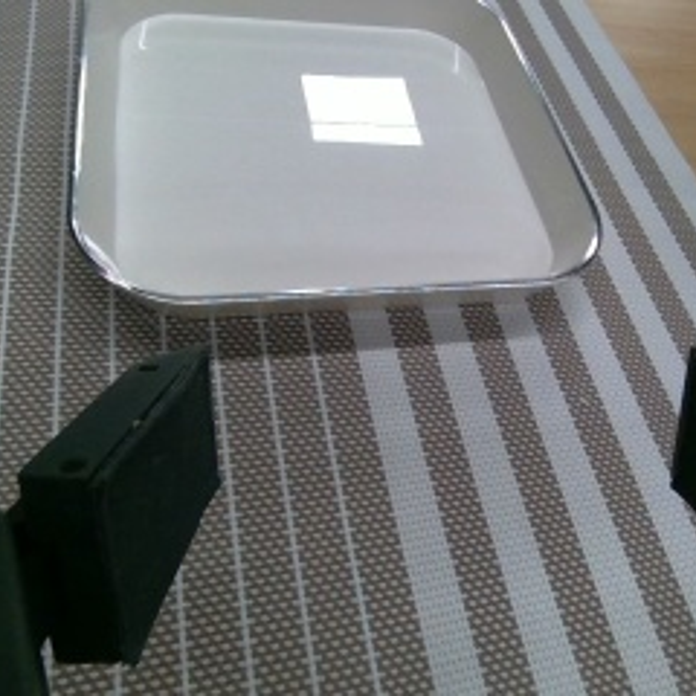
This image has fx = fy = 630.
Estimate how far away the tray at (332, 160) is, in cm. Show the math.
True size ≈ 15.6 cm
Opposite edges: (76, 155), (569, 155)
Apparent size = 569 - 76 = 493 px
Distance = focal length × true size / apparent size = 630 × 15.6 / 493 = 19.9 cm
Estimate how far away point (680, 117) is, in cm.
26.7
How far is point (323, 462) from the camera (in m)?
0.16
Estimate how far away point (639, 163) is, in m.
0.24
